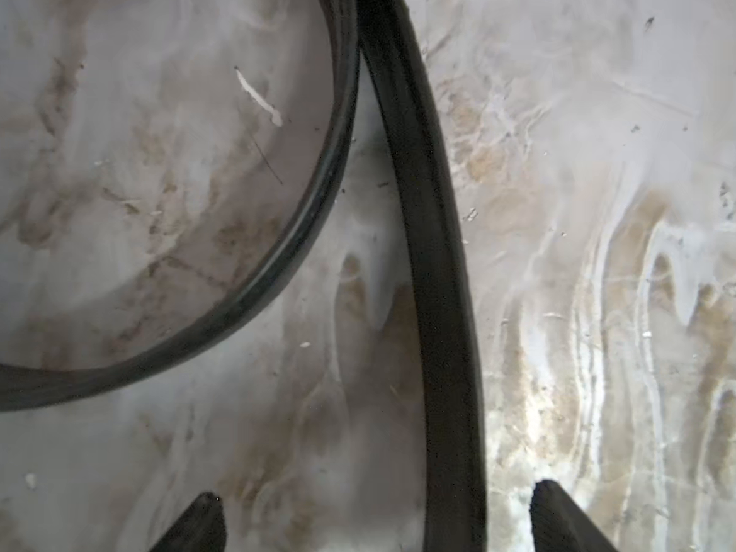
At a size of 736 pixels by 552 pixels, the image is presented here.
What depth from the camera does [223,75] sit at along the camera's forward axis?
11.4 centimetres

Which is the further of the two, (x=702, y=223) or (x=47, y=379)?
(x=702, y=223)

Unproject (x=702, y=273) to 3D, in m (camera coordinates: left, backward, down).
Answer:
(-0.102, -0.130, -0.001)

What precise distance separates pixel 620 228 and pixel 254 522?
129 mm

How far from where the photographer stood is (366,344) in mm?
116

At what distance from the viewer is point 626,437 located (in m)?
0.125

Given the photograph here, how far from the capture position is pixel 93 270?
108mm

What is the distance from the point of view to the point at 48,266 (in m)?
0.107

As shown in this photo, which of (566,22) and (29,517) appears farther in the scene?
(566,22)

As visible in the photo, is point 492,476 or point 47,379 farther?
point 492,476

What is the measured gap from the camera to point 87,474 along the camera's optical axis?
10.6cm

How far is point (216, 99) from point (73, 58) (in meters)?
0.037

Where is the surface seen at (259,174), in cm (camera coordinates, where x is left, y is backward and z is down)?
(3.0, -11.5, -2.6)

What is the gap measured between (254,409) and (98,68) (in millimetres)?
94

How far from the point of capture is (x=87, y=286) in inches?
4.25

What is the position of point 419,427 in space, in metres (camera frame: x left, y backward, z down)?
(-0.014, -0.117, 0.039)

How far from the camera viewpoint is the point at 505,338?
0.398 feet

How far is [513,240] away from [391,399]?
0.055 m

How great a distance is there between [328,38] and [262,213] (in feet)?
0.164

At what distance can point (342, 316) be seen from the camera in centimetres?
11.6

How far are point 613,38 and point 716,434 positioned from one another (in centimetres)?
11.6
